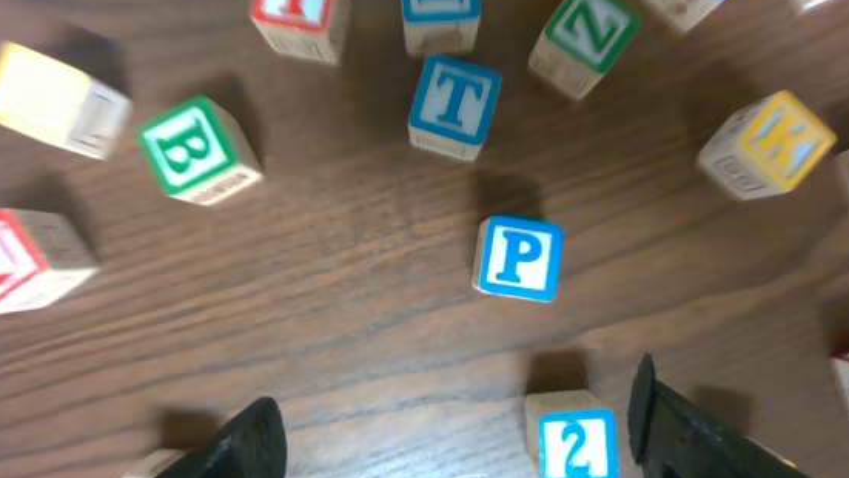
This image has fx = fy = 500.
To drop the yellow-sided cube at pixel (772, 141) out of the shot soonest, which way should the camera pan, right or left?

left

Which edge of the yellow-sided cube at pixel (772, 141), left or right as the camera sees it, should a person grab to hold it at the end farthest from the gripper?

right

